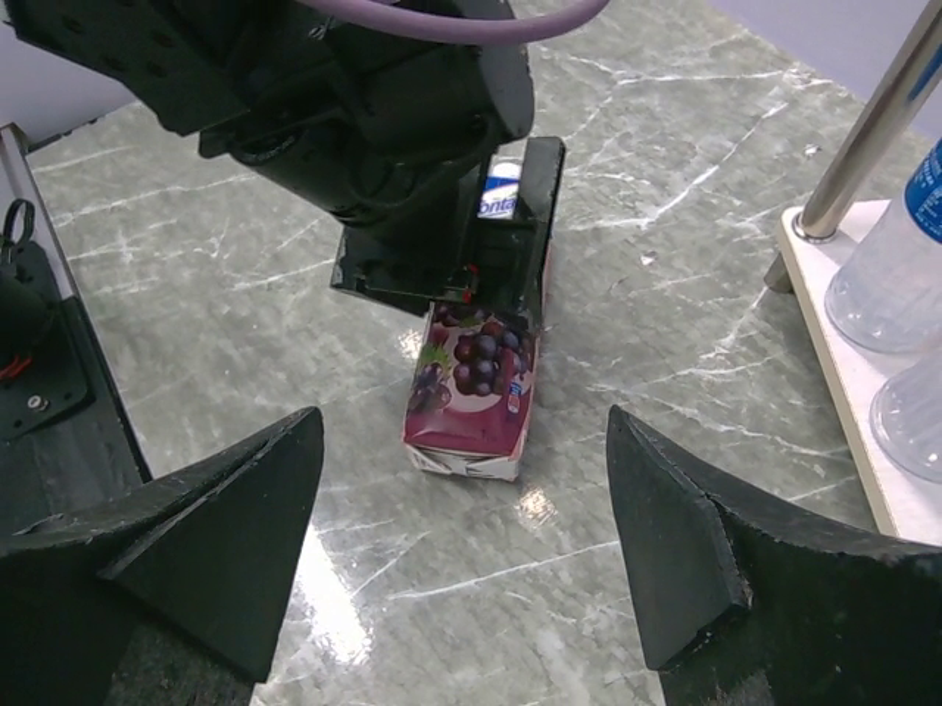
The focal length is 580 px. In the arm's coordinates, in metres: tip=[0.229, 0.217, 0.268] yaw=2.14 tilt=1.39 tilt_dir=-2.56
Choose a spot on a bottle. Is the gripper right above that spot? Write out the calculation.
Bottle: at (885, 294)
Where the gripper would land: (513, 575)
Gap right in the image ≈ 0.218 m
Gap up in the image ≈ 0.130 m
Image right, in the arm's axes = (cos(yaw), sin(yaw)) = (cos(2.14), sin(2.14)) = (-0.539, 0.842)
Image up, in the arm's axes = (-sin(yaw), cos(yaw)) = (-0.842, -0.539)
Move = gap right × image right + gap up × image up = 0.218 × (-0.539, 0.842) + 0.130 × (-0.842, -0.539) = (-0.227, 0.113) m
New position = tip + move = (0.229, 0.217) + (-0.227, 0.113) = (0.002, 0.330) m
Length of the move = √((-0.227)² + 0.113²) = 0.254 m
Lined up (within 0.02 m)? 0.254 ≥ 0.02, so no
